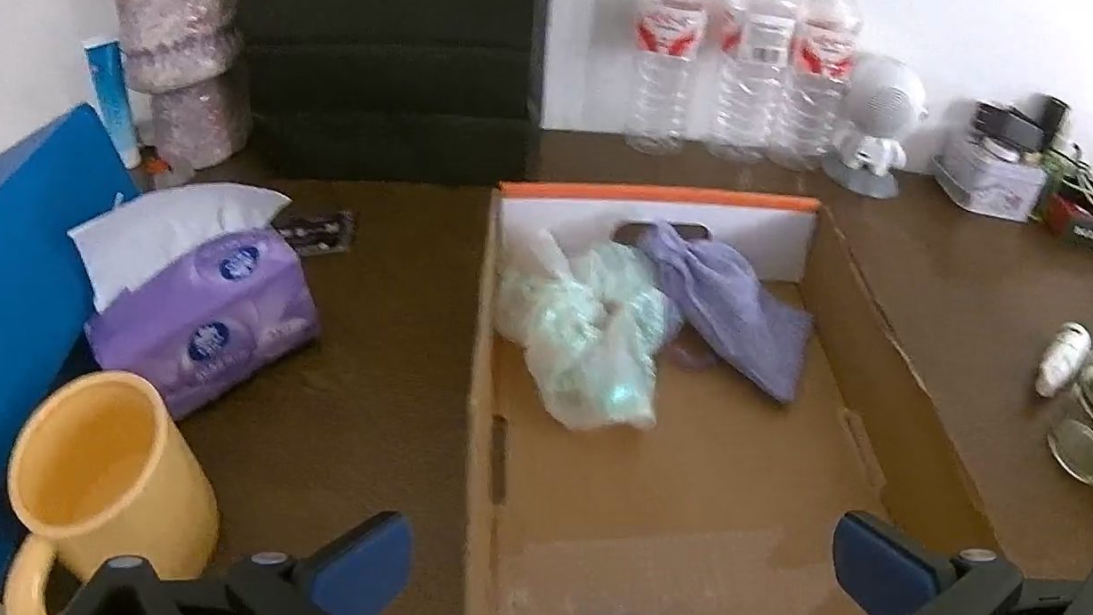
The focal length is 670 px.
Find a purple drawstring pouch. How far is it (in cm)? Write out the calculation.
Location: (728, 300)
Opposite edges: (645, 229), (800, 371)
Size in the image = √((800 - 645)² + (371 - 229)²) = 210 px
Real size ≈ 13.0 cm
Distance from the camera = focal length · real size / size in the image = 670 · 13.0 / 210 = 41.5 cm
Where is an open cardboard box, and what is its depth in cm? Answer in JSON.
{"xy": [897, 362], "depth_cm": 34.3}
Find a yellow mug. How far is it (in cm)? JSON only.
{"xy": [106, 478], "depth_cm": 27.0}
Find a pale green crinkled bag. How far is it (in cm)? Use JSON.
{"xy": [586, 335], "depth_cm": 34.9}
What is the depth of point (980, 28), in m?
0.554
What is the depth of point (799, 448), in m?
0.371
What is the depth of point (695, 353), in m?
0.407
